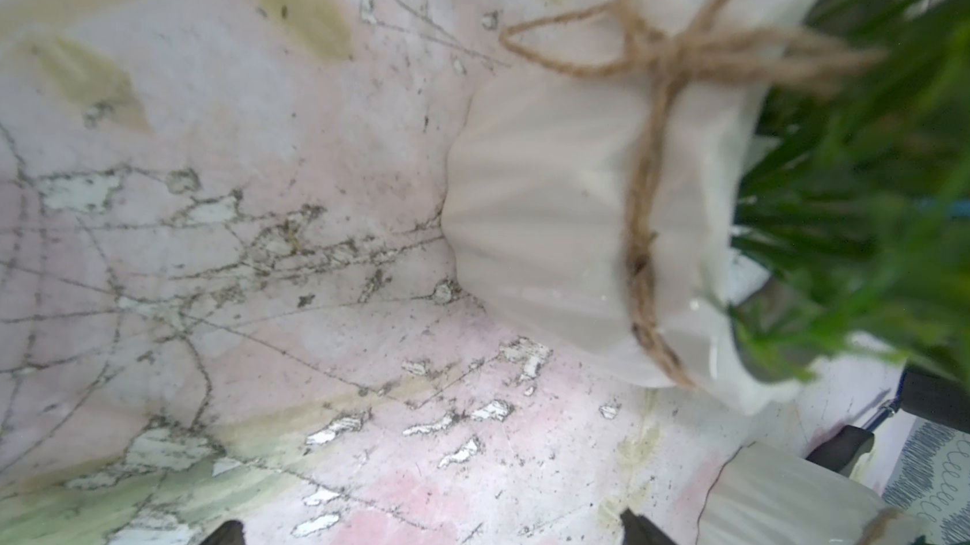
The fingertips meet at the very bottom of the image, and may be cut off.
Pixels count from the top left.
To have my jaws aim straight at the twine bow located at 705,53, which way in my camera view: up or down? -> Up
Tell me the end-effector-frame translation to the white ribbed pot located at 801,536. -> 20.4 cm right, 10.9 cm down, 8.0 cm forward
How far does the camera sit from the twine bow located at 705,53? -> About 5.8 cm
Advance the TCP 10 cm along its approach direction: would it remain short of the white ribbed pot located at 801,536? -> No
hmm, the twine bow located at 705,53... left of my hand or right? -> Right
